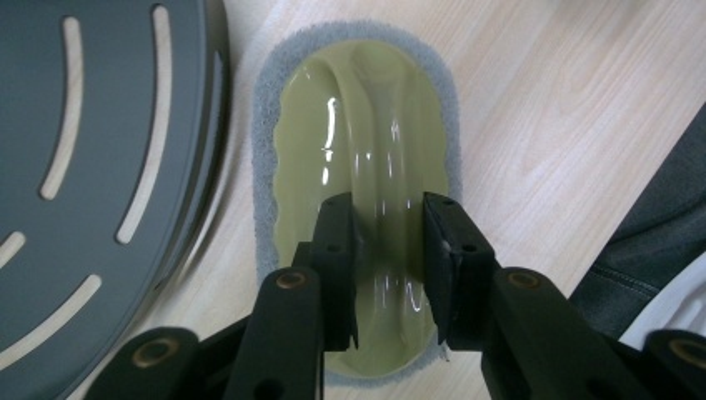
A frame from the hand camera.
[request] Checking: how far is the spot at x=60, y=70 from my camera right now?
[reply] ~16.9 cm
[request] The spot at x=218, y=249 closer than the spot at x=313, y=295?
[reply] No
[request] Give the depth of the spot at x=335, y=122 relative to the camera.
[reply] ~10.3 cm
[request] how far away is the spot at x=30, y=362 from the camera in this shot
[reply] ~18.7 cm
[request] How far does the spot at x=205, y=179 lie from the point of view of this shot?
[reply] ~17.3 cm
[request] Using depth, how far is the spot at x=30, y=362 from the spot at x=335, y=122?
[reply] ~21.1 cm
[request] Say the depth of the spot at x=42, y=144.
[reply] ~17.3 cm
